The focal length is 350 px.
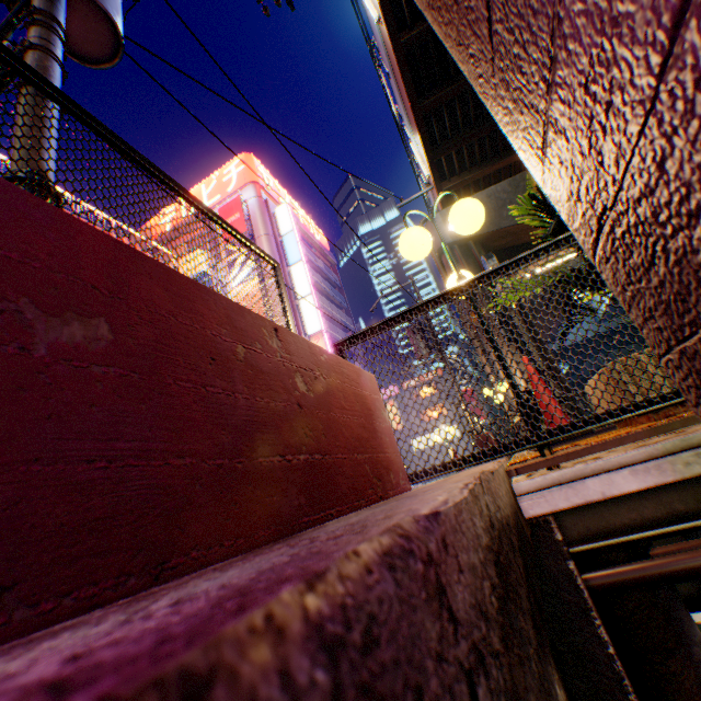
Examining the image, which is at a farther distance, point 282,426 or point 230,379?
point 282,426

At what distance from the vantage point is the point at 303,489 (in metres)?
1.12

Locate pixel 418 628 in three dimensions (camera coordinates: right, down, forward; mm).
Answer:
(49, 198, 250)

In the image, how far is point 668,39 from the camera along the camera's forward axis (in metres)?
0.61

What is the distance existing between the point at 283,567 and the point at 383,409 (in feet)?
6.68

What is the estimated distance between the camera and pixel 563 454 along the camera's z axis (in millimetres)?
2105

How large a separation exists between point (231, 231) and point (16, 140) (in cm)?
130

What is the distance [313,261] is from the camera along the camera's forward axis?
3778 cm

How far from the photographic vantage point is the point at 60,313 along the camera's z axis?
0.65 metres

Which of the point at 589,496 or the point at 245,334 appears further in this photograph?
the point at 589,496

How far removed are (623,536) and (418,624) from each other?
7.98 ft

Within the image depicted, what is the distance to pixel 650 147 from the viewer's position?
766mm

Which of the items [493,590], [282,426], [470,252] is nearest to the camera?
[493,590]

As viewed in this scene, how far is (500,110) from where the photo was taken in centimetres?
151

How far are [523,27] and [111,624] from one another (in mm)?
1558

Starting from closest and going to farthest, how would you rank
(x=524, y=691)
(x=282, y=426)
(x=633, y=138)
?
(x=524, y=691), (x=633, y=138), (x=282, y=426)

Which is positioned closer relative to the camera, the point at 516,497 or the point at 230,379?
the point at 230,379

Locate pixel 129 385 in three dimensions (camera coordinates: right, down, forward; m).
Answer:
(-0.45, 0.07, 0.72)

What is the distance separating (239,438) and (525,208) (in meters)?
3.43

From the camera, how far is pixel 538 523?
2109mm

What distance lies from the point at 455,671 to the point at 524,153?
5.76 feet

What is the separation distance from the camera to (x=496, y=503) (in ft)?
3.39

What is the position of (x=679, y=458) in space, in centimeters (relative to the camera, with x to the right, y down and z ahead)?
(171, 56, 182)
